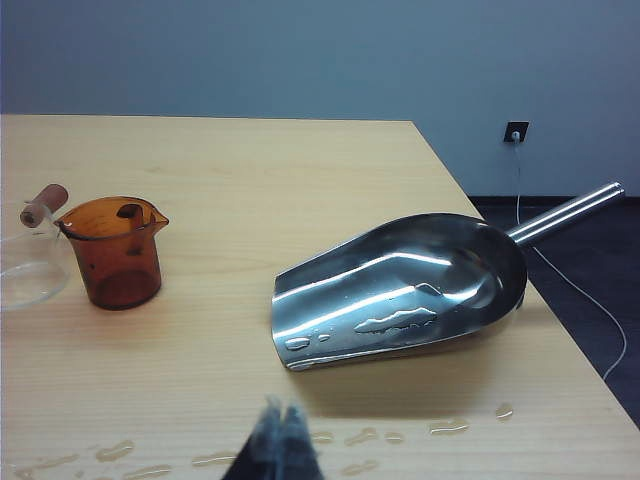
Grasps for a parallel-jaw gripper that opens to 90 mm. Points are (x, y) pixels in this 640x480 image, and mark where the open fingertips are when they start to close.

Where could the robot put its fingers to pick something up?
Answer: [[48, 265], [185, 237]]

